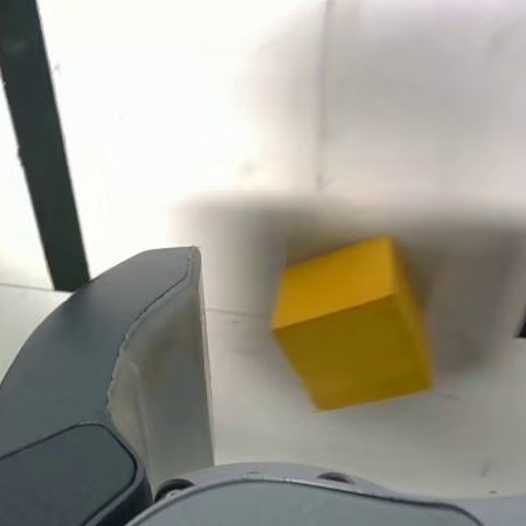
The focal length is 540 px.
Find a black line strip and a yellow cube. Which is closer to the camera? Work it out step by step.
Black line strip: pixel (44, 154), depth ≈ 20.1 cm
Yellow cube: pixel (349, 329), depth ≈ 16.9 cm
Comparison: 16.9 < 20.1
Closer: yellow cube
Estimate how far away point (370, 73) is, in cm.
15.9
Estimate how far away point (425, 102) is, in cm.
16.0
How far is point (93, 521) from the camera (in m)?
0.06
